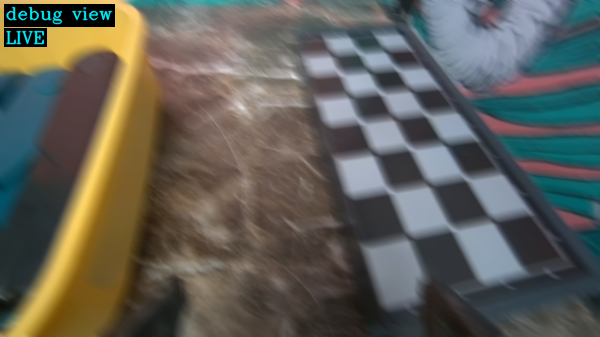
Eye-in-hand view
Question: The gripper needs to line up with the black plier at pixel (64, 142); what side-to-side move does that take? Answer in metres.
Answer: 0.127 m to the left

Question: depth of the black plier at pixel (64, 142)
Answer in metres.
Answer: roughly 0.124 m

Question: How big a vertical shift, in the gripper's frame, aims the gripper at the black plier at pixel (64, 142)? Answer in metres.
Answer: 0.038 m up

